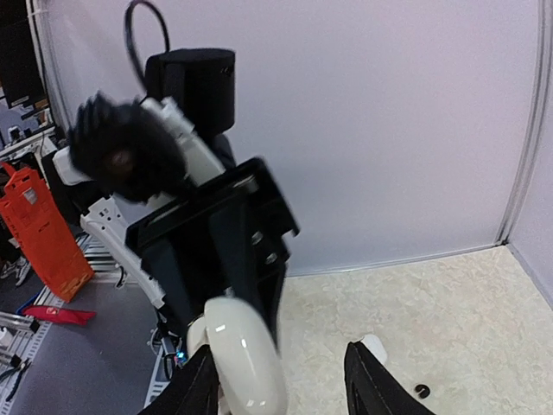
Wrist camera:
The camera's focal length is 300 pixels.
Distance (the surface at (357, 88), the surface at (69, 123)): 57.6 cm
shallower of the surface at (424, 171) and the surface at (293, 68): The surface at (293, 68)
the surface at (387, 108) or the surface at (480, 219) in front: The surface at (387, 108)
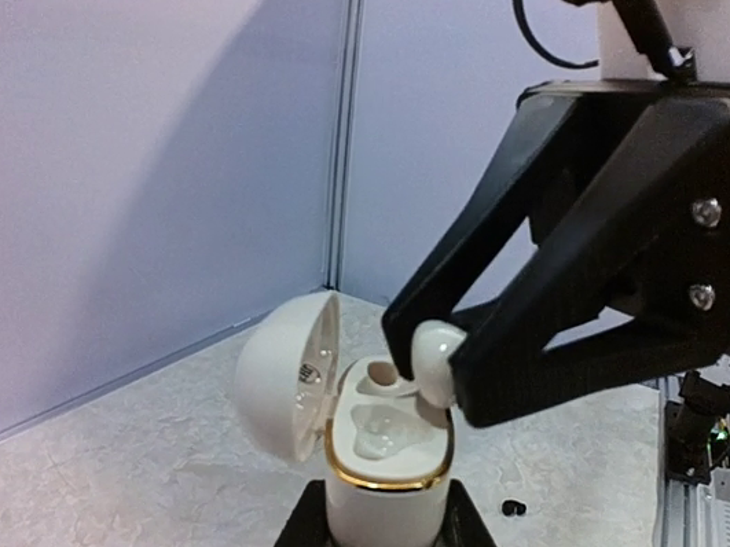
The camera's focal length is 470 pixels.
Distance (the surface at (663, 263), the surface at (120, 470)): 55.8 cm
shallower of the surface at (142, 316) and the surface at (608, 521): The surface at (608, 521)
the surface at (336, 426) or the surface at (532, 80) in front: The surface at (336, 426)
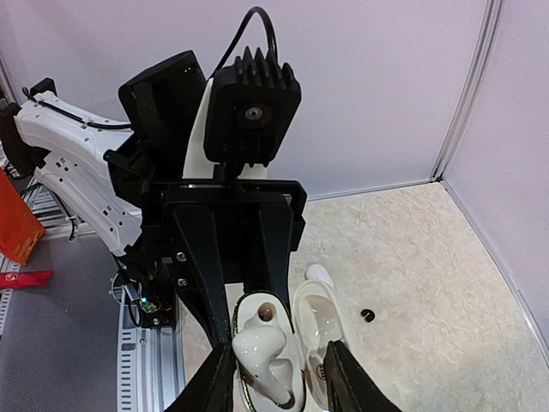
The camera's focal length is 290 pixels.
Distance (the surface at (40, 68), the surface at (335, 251)): 69.3 cm
shallower of the surface at (256, 158) and the surface at (40, 68): The surface at (256, 158)
the surface at (335, 251) or the surface at (274, 334) in front: The surface at (274, 334)
